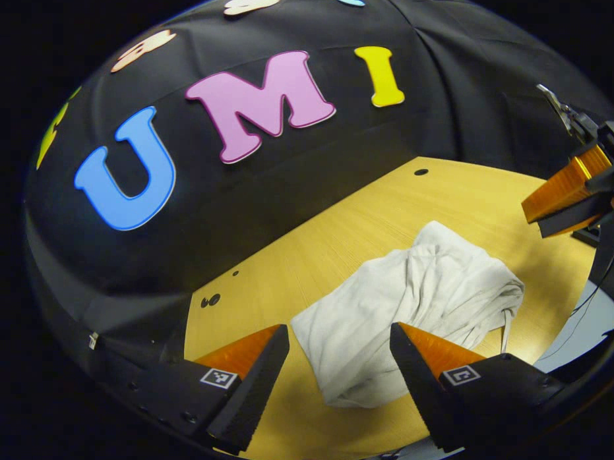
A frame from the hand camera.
> What's the camera's distance to the spot at x=208, y=173?
around 50.5 cm
> How far is the spot at x=266, y=283 from where the picture was taken?
around 54.4 cm
> Could you work out the distance between the spot at x=208, y=173 and the spot at x=266, y=283?
around 36.9 cm
> The spot at x=426, y=271 or the spot at x=179, y=165: which one is farther away from the camera?
the spot at x=179, y=165
